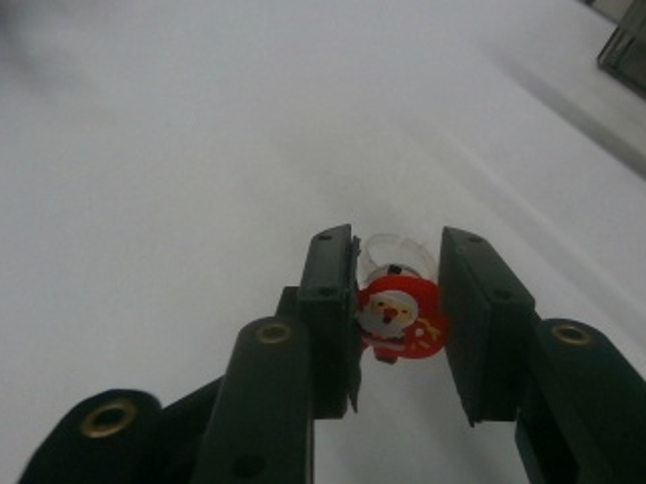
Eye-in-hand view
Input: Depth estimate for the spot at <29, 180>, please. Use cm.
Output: The spot at <29, 180> sits about 20.8 centimetres away.
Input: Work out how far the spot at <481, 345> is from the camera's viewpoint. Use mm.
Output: It's about 72 millimetres away.
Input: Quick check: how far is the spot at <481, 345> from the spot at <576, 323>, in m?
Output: Somewhere around 0.016 metres.
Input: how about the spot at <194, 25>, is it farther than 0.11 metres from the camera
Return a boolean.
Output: True
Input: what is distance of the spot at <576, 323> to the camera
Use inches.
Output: 2.7 inches from the camera.
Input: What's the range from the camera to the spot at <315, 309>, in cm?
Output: I'd estimate 7.4 centimetres.
